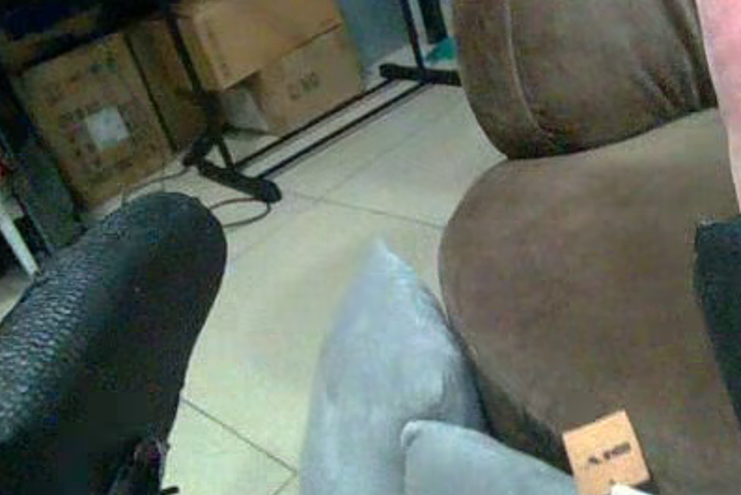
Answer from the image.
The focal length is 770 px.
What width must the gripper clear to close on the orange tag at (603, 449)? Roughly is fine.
4 cm

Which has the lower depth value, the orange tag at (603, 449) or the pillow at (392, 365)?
the orange tag

